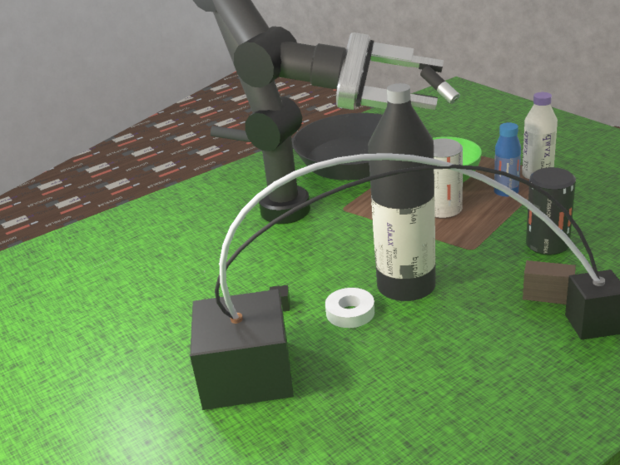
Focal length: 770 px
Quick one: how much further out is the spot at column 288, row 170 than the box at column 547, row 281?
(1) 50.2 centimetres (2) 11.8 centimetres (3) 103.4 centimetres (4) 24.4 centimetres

4

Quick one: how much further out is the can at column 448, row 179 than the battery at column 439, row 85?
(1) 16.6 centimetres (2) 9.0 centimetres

1

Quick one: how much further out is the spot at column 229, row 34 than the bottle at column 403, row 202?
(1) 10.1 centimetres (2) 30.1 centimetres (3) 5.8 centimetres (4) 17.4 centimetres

4

